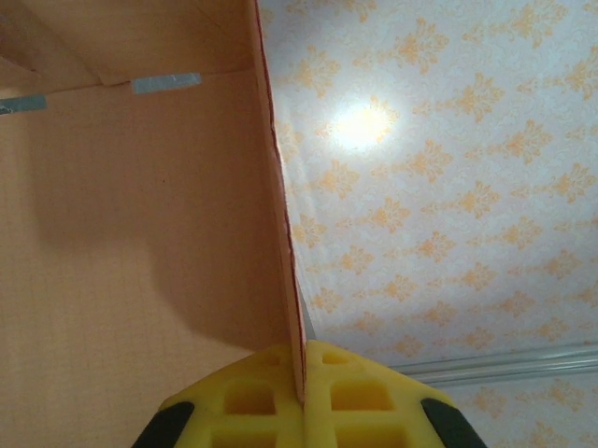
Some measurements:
The straight-line distance between the paper box at pixel 139,242 and the surface at 305,356 is 2 in.
The paper box at pixel 139,242 sits 4 in from the camera.
Subtracting the depth of the surface at 283,136 from that of the surface at 505,329 gives 6 in.
